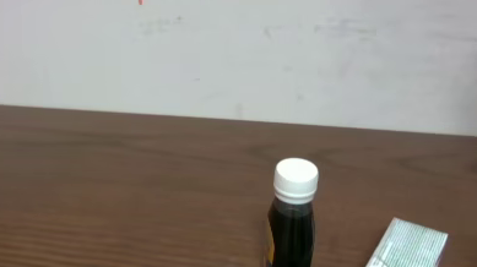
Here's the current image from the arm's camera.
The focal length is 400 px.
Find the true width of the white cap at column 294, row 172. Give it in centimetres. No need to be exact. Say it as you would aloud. Three centimetres.
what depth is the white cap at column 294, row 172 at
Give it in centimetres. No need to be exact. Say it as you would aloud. Twenty-seven centimetres.
